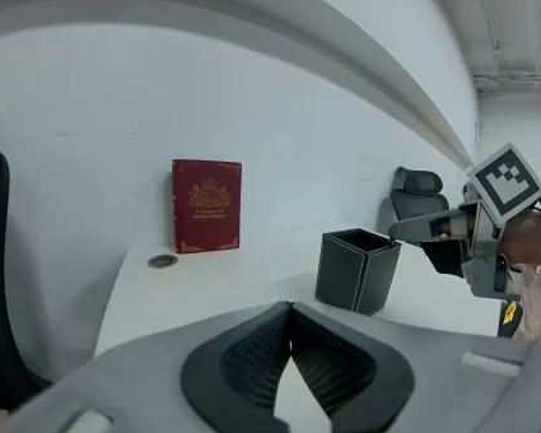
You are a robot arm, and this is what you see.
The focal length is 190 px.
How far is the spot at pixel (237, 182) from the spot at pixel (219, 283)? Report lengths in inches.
About 9.4 inches.
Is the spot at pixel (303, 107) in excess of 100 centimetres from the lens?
No.
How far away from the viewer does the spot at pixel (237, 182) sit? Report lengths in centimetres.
About 46.7 centimetres.
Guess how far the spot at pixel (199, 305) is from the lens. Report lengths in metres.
About 0.284 metres.
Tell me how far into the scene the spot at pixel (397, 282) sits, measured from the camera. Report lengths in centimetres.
About 34.5 centimetres.
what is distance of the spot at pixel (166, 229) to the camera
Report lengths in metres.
About 0.478 metres.
